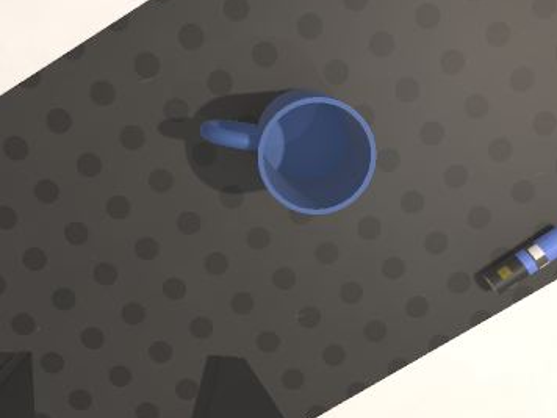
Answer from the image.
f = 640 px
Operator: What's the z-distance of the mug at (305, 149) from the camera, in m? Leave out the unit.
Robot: 0.456
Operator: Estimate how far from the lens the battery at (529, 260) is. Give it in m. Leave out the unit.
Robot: 0.469
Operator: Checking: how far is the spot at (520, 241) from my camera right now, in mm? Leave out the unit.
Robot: 483
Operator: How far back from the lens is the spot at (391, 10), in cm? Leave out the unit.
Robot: 44.0
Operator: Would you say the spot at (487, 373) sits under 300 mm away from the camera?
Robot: no
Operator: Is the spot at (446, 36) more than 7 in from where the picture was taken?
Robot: yes
